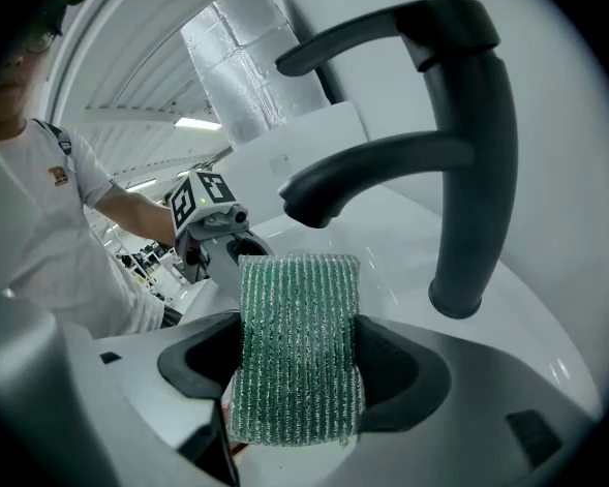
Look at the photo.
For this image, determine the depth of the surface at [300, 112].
38.7 centimeters

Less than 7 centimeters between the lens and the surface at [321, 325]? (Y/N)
N

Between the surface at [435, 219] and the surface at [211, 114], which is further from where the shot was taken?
The surface at [211, 114]

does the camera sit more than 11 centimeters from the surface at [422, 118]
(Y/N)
Y

